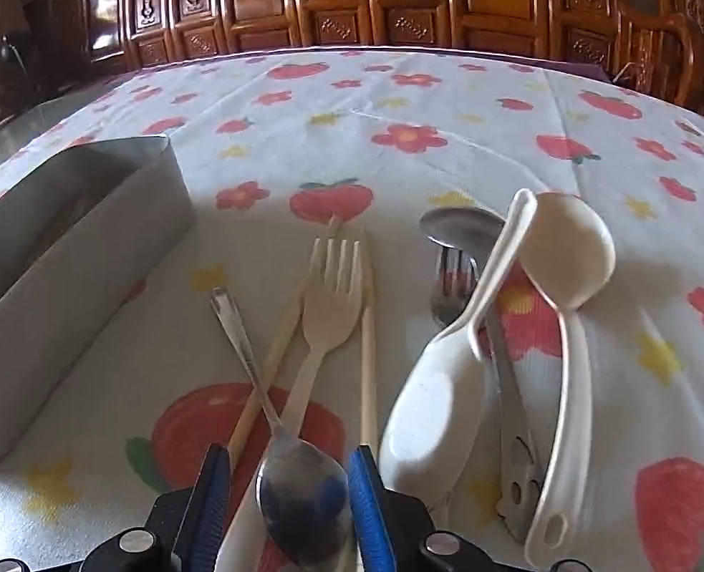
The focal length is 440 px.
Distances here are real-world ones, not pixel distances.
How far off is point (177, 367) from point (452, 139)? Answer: Approx. 26.1 cm.
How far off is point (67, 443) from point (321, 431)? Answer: Approx. 10.8 cm.
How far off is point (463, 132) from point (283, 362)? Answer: Approx. 25.5 cm.
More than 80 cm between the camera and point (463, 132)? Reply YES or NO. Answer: NO.
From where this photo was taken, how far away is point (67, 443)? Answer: Approx. 14.7 cm.
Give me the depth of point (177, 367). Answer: Approx. 17.5 cm.
